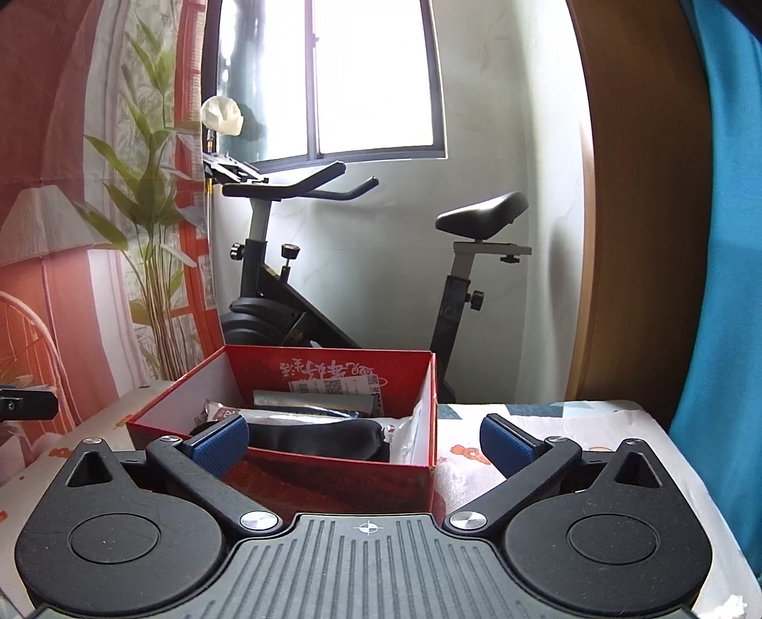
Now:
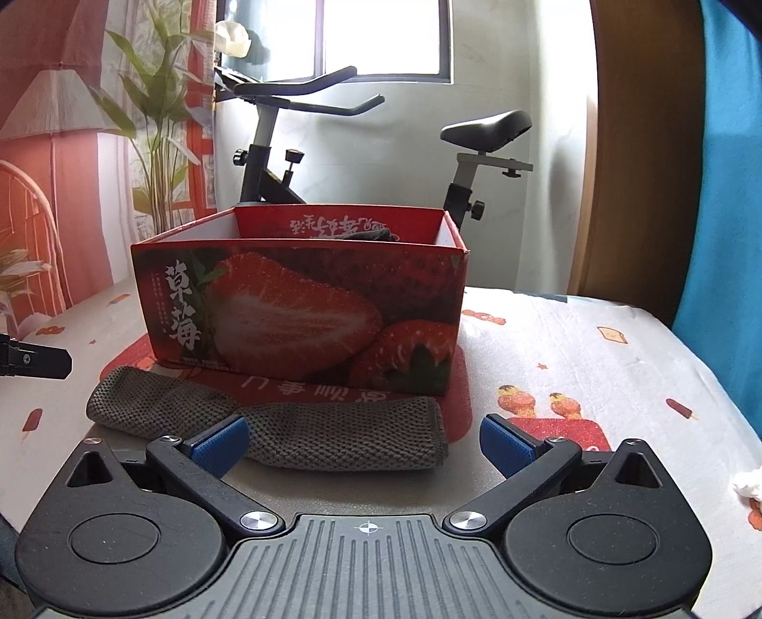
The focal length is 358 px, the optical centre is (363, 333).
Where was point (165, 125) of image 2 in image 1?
[157, 232]
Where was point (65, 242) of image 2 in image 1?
[68, 362]
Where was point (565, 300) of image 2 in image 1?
[560, 413]
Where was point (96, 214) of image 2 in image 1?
[96, 332]
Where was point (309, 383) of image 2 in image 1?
hidden
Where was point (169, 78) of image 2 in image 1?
[156, 180]
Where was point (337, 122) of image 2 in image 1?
[333, 206]
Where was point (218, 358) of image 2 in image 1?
hidden
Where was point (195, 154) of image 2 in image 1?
[191, 256]
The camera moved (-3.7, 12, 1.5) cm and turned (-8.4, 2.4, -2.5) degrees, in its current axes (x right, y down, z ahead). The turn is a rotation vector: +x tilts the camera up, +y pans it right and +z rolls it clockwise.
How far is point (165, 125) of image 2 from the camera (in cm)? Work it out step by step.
In image 1: (157, 232)
Lens distortion: too large to triangulate
Depth by eye ~ 61.0 cm
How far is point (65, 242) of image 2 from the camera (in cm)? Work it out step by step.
In image 1: (68, 362)
Lens distortion: too large to triangulate
Depth by eye ~ 44.1 cm
